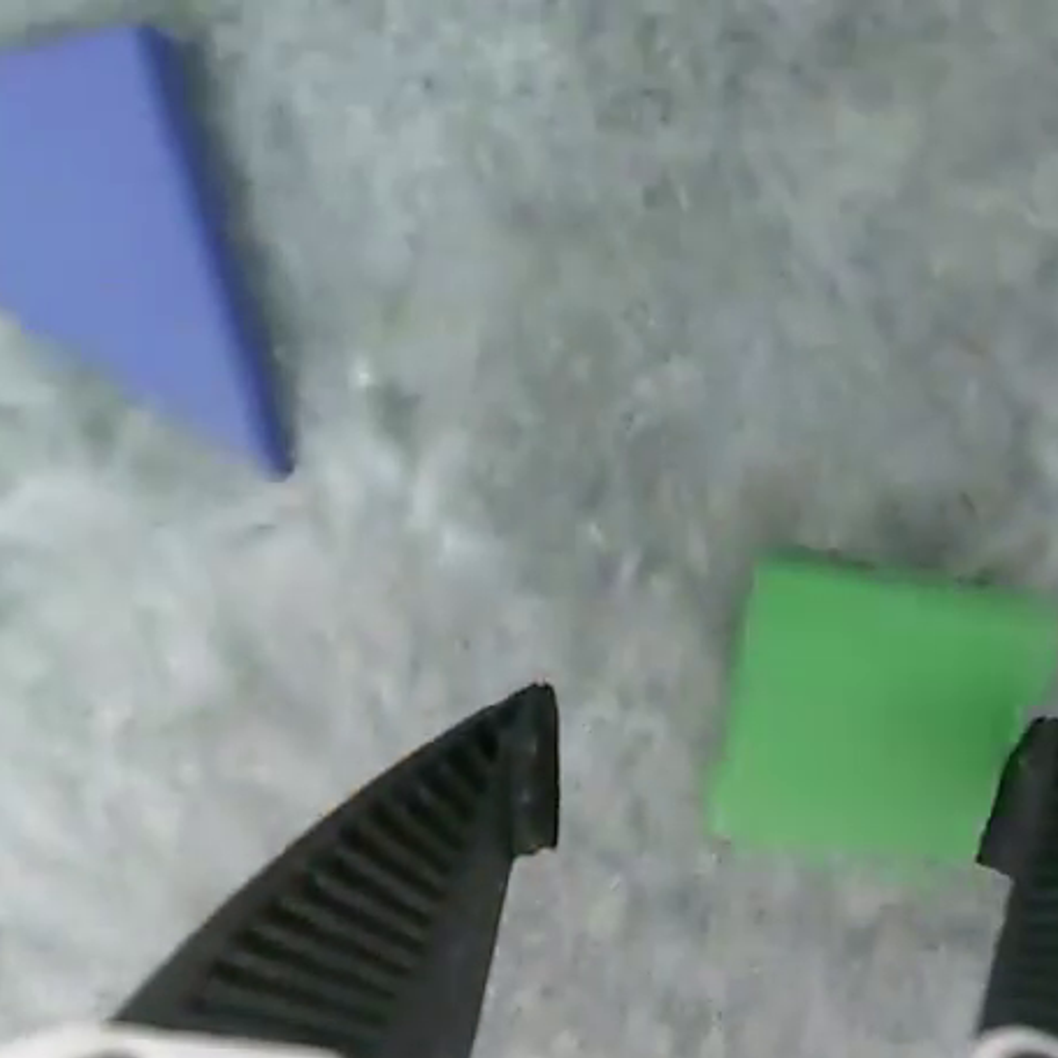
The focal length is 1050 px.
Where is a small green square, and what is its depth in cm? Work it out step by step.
Position in the image: (885, 690)
Edge pixels: (862, 849), (908, 579)
Apparent span = sqrt((908 - 862)^2 + (849 - 579)^2) = 274 px
Real span ≈ 3.4 cm
Distance = focal length * real span / apparent span = 1050 * 3.4 / 274 = 13.0 cm
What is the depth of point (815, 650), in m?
0.123
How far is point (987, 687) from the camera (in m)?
0.122
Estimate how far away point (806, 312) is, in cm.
12.2
